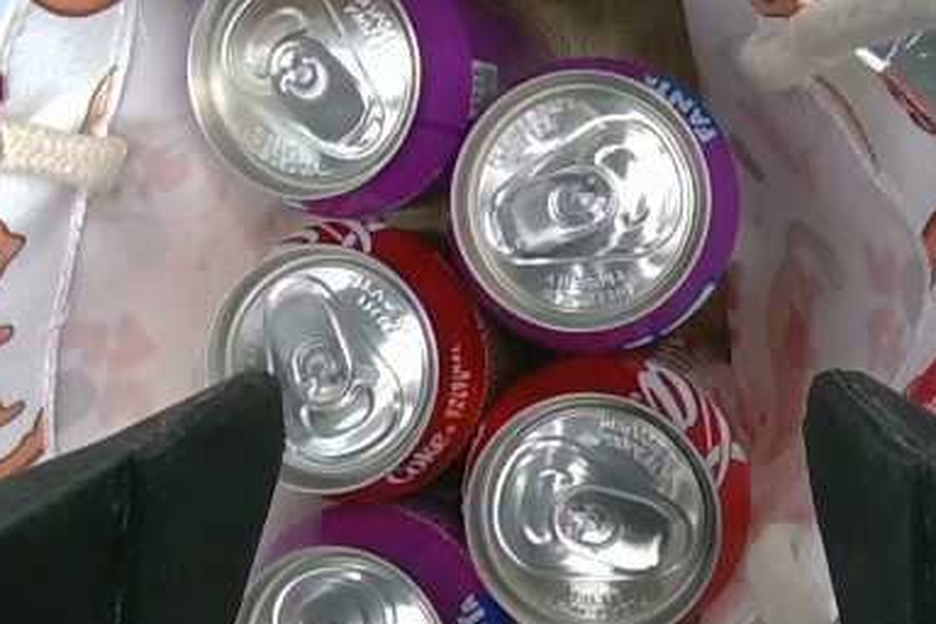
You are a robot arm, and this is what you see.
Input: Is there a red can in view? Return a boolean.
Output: True
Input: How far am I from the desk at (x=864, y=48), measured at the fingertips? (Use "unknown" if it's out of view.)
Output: unknown
